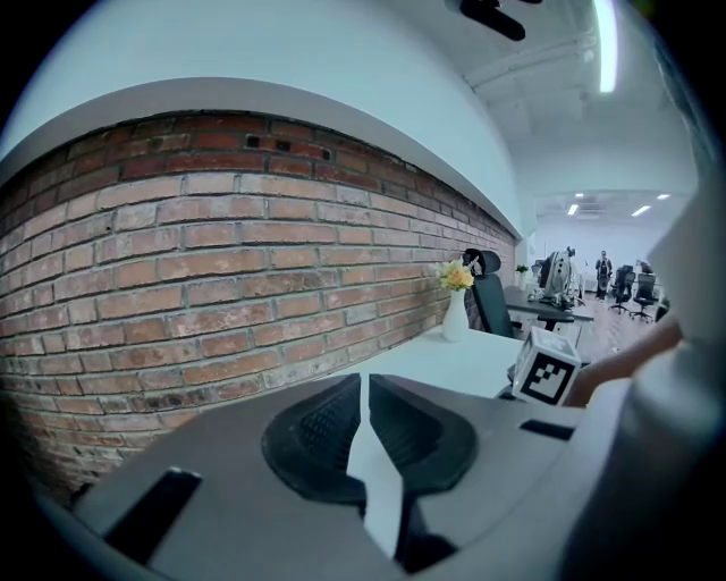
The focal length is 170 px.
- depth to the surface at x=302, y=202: 15.1 in
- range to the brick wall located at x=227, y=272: 12.1 in
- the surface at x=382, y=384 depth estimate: 3.7 in
